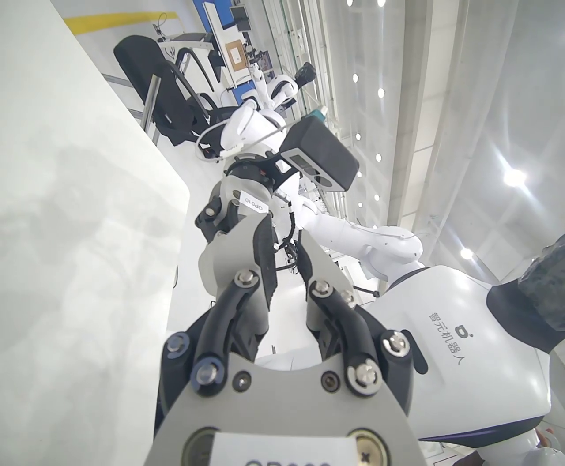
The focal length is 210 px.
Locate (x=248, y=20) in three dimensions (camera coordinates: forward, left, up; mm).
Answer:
(3230, 646, 3449)

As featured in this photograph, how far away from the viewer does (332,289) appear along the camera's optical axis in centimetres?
8.8

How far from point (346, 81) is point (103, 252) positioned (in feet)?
20.234

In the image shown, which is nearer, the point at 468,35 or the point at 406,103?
the point at 468,35

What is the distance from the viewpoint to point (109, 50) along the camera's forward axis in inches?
56.61

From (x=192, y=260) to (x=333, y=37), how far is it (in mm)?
5371

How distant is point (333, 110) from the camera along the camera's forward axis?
564.2 centimetres

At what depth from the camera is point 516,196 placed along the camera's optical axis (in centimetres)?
245.9

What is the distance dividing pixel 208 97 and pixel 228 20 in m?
2.412

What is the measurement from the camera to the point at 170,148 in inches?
77.34

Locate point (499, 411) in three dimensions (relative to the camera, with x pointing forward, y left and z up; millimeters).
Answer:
(253, -296, -249)

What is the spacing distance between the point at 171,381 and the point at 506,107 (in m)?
3.748

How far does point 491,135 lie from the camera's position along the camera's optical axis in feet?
8.417

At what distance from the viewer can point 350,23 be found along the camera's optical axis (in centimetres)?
405.2

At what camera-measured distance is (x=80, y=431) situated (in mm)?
190

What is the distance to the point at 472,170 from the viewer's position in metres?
3.066

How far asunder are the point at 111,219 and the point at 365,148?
606.1 cm

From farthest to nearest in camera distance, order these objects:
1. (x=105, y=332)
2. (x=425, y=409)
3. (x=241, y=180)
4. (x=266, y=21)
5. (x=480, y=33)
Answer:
(x=266, y=21) > (x=480, y=33) > (x=425, y=409) > (x=105, y=332) > (x=241, y=180)

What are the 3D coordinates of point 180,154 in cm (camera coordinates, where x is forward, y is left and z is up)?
(213.0, 109.6, 80.7)

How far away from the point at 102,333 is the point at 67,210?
0.167m

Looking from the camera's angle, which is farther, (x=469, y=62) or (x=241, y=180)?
(x=469, y=62)

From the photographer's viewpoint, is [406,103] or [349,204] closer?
[406,103]

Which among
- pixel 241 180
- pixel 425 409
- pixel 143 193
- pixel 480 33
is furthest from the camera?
pixel 480 33
